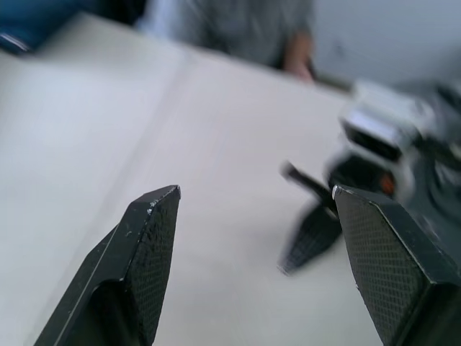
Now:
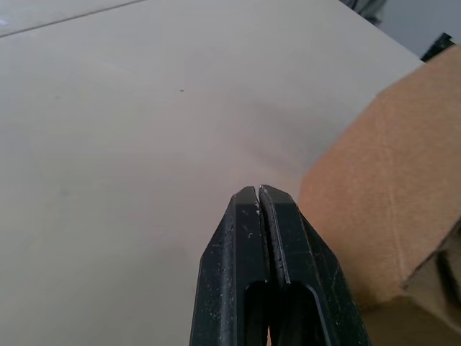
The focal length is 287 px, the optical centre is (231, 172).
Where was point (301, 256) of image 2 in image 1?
on the gripper
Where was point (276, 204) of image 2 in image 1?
on the gripper
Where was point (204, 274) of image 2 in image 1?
on the gripper
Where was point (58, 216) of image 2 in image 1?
out of view
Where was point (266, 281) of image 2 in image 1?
on the gripper
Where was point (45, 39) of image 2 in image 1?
out of view
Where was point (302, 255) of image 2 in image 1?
on the gripper
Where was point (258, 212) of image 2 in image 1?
on the gripper
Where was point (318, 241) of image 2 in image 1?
on the gripper
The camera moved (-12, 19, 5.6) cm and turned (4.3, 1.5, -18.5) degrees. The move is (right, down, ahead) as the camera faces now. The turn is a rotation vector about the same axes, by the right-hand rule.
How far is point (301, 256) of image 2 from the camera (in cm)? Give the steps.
Match in image 1: it moves with the camera, so can't triangulate
Depth ≈ 6.1 cm
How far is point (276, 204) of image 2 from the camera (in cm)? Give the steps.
Match in image 1: it moves with the camera, so can't triangulate
Depth ≈ 7.5 cm
